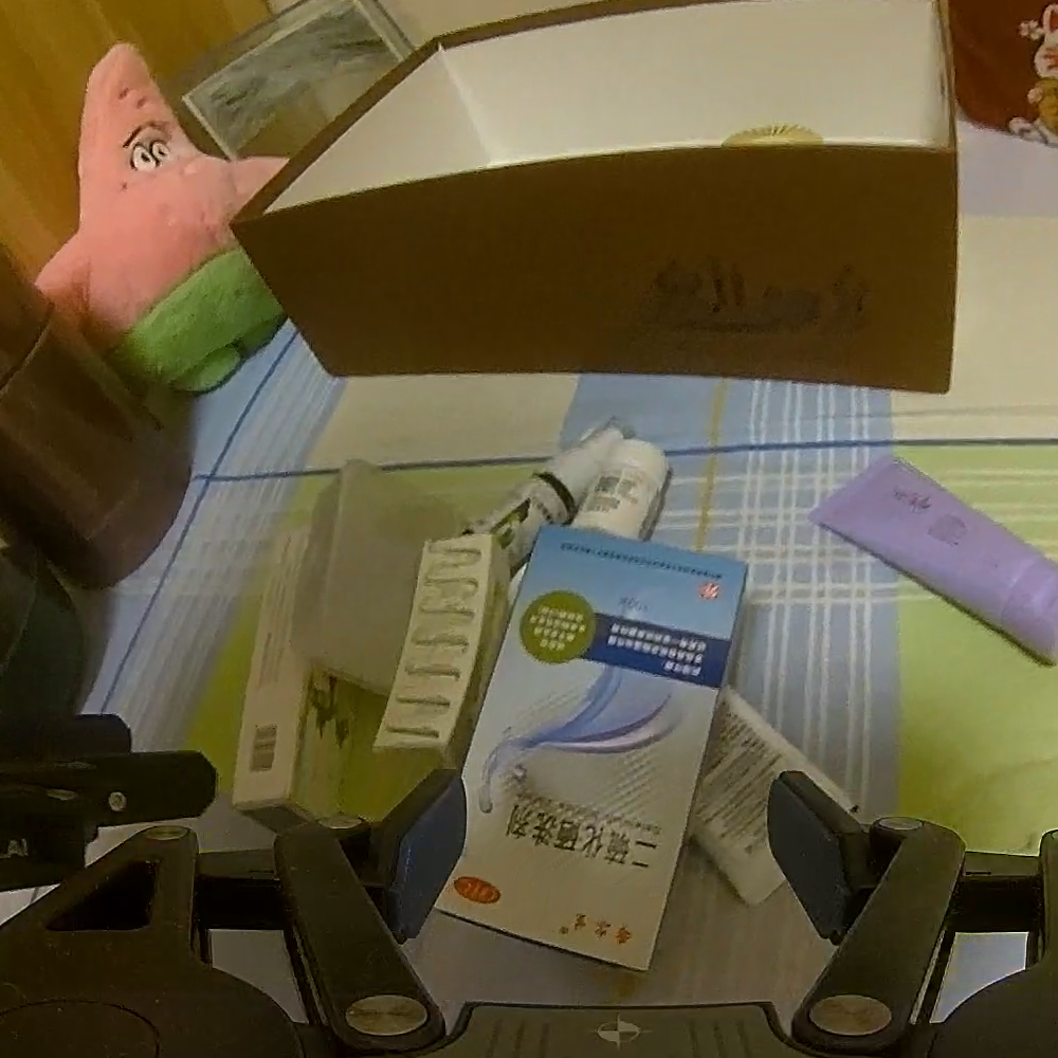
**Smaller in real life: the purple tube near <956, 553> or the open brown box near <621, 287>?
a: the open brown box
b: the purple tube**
b

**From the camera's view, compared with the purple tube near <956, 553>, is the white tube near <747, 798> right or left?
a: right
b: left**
b

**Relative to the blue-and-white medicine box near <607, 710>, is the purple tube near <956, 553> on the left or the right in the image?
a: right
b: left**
a

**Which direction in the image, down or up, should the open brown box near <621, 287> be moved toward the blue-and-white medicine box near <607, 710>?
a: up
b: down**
b

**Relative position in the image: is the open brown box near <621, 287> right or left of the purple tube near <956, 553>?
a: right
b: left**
b

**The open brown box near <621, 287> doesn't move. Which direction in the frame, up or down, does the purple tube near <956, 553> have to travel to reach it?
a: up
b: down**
a

